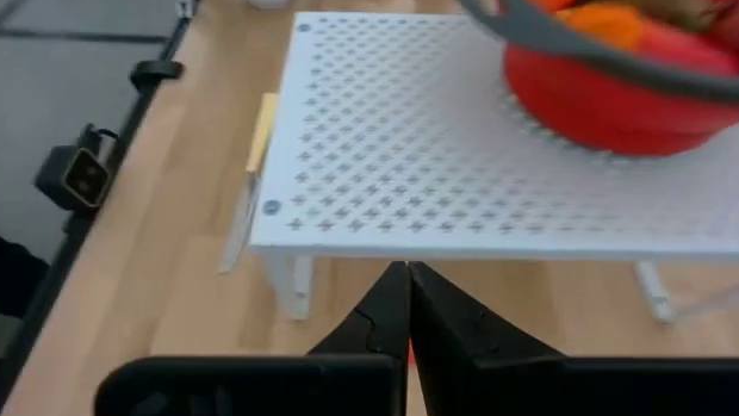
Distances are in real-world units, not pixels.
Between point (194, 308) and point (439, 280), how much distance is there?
0.286 m

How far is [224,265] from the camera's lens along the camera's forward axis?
33.7cm

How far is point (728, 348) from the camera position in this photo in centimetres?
30.5

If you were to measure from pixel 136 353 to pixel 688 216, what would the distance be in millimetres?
388

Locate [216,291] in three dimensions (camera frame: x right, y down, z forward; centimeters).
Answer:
(-13.0, 7.1, 32.3)

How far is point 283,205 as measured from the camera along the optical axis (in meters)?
0.214

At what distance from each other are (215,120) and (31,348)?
269 mm

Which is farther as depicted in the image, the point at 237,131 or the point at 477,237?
the point at 237,131

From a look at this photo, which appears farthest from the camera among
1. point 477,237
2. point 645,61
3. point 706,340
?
point 706,340

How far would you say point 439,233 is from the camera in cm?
20.7

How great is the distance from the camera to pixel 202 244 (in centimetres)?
34.9

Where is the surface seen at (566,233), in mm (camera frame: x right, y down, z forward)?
(107, 14, 208)

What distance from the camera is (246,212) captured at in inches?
14.49

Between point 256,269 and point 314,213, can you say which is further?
point 256,269

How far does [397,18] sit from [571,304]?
286mm

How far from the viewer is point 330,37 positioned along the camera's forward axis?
310 millimetres

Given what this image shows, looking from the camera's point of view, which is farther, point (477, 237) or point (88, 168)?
point (88, 168)

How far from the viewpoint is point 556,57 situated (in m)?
0.184

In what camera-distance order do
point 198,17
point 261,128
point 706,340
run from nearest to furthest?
point 706,340 → point 261,128 → point 198,17

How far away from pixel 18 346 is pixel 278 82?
359mm

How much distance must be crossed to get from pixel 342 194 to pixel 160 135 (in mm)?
308

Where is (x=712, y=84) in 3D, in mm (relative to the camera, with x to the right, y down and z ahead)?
(137, -50, 153)

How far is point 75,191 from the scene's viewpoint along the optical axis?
13.26 inches
